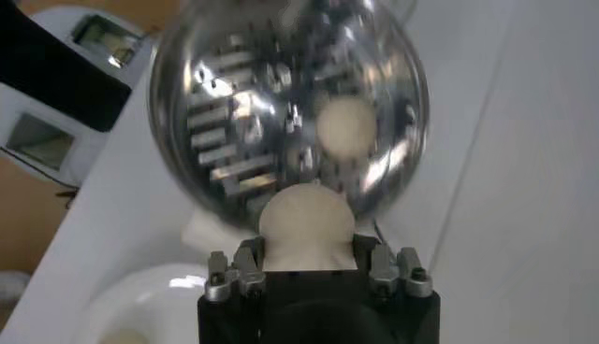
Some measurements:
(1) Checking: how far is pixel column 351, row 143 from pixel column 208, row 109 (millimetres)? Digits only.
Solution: 165
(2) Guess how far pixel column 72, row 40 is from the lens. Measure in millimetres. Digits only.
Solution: 1003
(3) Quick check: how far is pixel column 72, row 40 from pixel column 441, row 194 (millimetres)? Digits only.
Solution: 1203
